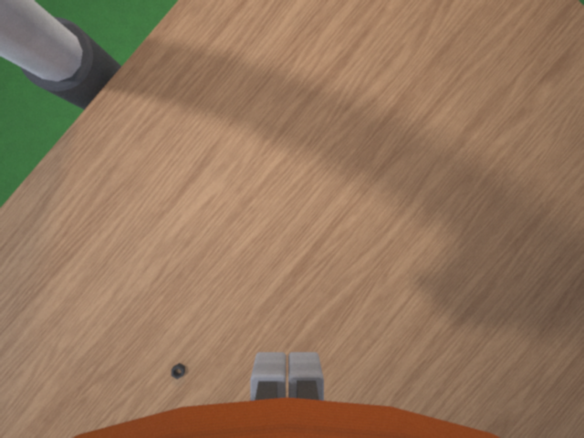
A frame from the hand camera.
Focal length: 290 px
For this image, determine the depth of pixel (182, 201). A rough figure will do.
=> 15 in
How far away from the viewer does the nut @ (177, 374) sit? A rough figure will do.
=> 15 in
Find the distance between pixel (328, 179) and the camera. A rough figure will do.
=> 15 in
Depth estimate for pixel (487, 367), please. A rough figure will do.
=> 16 in
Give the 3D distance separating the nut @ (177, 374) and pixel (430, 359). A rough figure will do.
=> 14 in
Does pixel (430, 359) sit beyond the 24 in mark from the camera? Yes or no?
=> no
